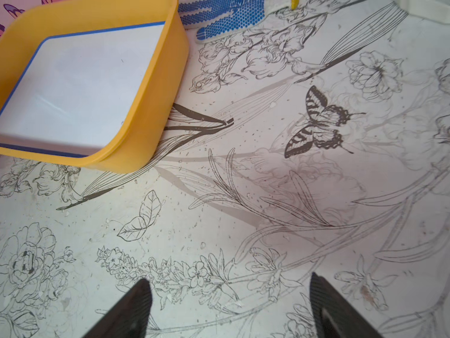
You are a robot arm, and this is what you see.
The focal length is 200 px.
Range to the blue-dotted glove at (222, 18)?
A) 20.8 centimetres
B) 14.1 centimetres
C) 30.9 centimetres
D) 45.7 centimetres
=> C
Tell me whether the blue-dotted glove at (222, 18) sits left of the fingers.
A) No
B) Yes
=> B
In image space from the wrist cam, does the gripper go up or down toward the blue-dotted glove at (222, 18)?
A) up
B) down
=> A
